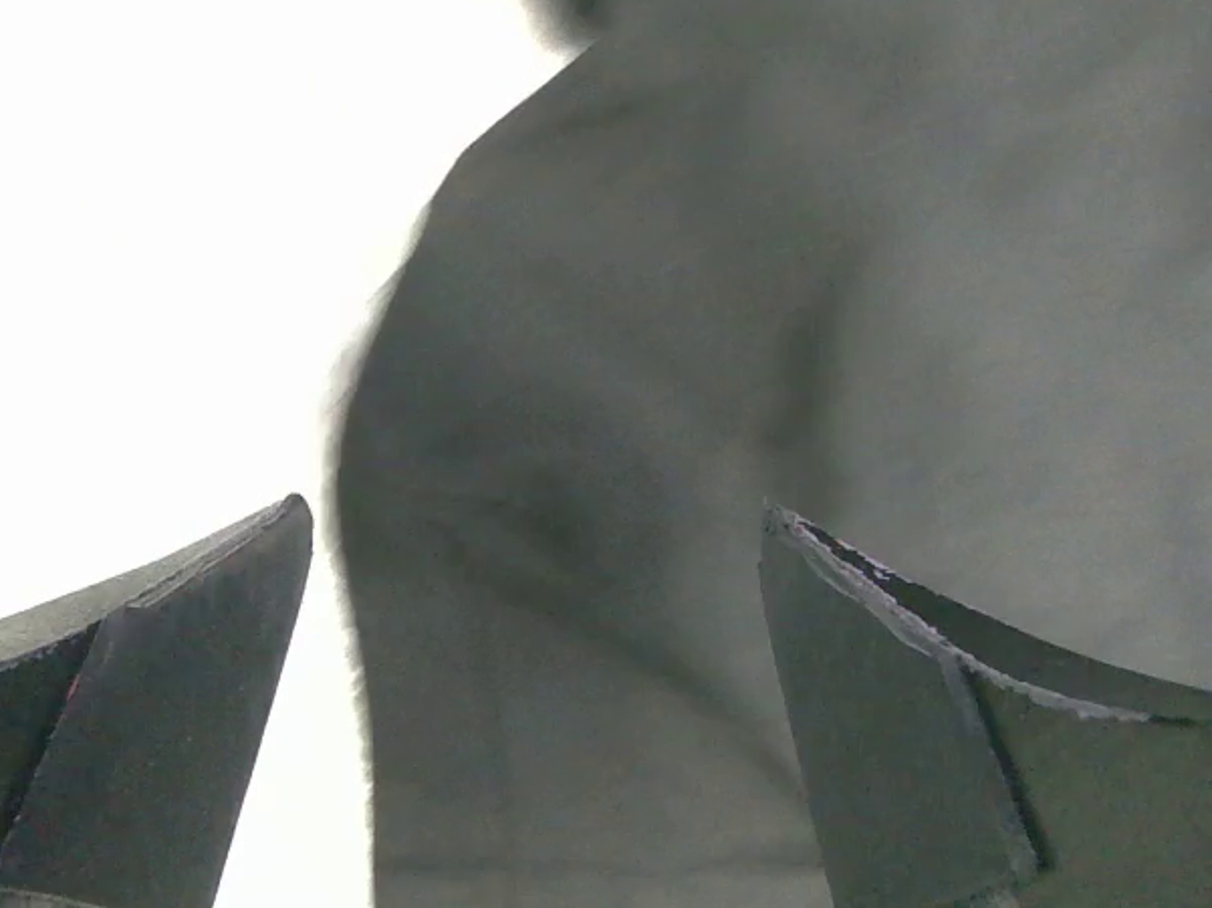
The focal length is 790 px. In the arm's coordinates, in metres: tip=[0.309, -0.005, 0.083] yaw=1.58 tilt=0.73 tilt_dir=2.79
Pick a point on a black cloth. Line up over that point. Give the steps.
Black cloth: at (608, 384)
Going straight down, the gripper lands at: (467, 444)
Error right in the image: about 0.040 m
Error up in the image: about 0.016 m
Image right, in the arm's axes = (cos(yaw), sin(yaw)) = (cos(1.58), sin(1.58)) = (-0.009, 1.000)
Image up, in the arm's axes = (-sin(yaw), cos(yaw)) = (-1.000, -0.009)
Move = error right * image right + error up * image up = 0.040 * (-0.009, 1.000) + 0.016 * (-1.000, -0.009) = (-0.016, 0.040) m
New position = tip + move = (0.309, -0.005) + (-0.016, 0.040) = (0.293, 0.035) m
Distance to move = sqrt((-0.016)^2 + 0.040^2) = 0.043 m
Lined up to begin with (within 0.02 m)? 0.043 >= 0.02, so no
